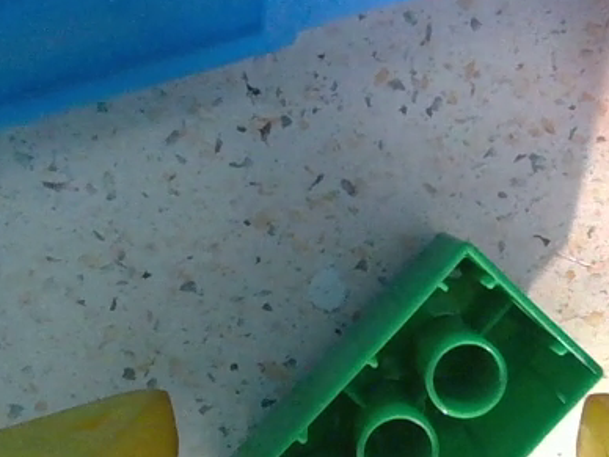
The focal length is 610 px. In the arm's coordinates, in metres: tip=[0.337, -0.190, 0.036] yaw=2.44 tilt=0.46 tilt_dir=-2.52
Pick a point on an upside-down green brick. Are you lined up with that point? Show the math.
Upside-down green brick: at (399, 443)
Going straight down, the gripper lands at: (370, 410)
Gap right in the picture ≈ 0.006 m
Gap up in the picture ≈ -0.008 m
Picture right, in the arm's axes = (cos(yaw), sin(yaw)) = (cos(2.44), sin(2.44)) = (-0.764, 0.645)
Picture up, in the arm's axes = (-sin(yaw), cos(yaw)) = (-0.645, -0.764)
Move = gap right × picture right + gap up × picture up = 0.006 × (-0.764, 0.645) + (-0.008) × (-0.645, -0.764) = (0.001, 0.010) m
New position = tip + move = (0.337, -0.190) + (0.001, 0.010) = (0.338, -0.180) m
Length of the move = √(0.001² + 0.010²) = 0.010 m
Lined up (within 0.02 m)? 0.010 < 0.02, so yes
